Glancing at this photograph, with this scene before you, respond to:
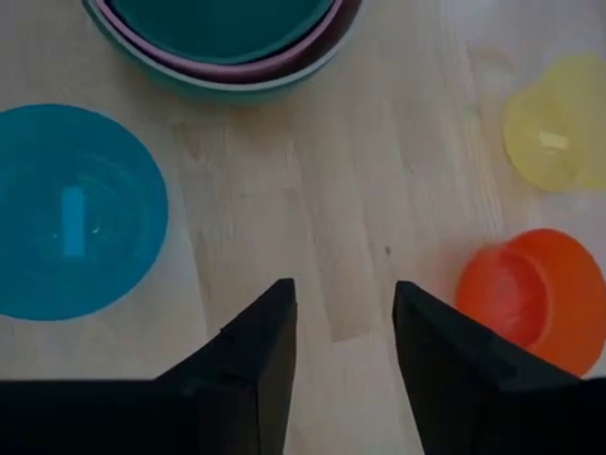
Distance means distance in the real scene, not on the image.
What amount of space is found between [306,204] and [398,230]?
0.080 meters

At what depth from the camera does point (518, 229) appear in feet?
1.202

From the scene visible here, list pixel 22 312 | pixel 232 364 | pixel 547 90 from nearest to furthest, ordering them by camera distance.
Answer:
pixel 232 364 → pixel 22 312 → pixel 547 90

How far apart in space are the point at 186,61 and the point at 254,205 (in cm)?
11.2

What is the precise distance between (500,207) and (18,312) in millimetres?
367

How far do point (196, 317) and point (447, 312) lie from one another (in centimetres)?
23.1

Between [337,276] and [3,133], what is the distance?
9.20 inches

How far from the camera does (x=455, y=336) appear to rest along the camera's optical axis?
72mm

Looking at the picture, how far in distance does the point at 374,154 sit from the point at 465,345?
280 mm

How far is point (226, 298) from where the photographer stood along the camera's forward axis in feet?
0.957

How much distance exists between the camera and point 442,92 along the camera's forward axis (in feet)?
1.182

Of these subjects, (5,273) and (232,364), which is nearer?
(232,364)

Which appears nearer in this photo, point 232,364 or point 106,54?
point 232,364

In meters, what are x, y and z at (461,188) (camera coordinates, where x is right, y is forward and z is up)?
(0.137, 0.355, 0.033)

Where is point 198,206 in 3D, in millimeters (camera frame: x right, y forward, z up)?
(-75, 293, 15)

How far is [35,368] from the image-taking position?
0.255m

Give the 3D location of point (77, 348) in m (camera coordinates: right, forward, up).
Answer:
(-0.147, 0.263, -0.079)

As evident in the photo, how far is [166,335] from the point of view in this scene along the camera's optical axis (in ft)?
0.913

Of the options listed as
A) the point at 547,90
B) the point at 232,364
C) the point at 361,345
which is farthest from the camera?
the point at 547,90

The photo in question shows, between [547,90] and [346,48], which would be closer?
[346,48]

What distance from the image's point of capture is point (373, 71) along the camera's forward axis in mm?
344

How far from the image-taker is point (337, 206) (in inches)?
12.69

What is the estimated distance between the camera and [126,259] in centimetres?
26.6
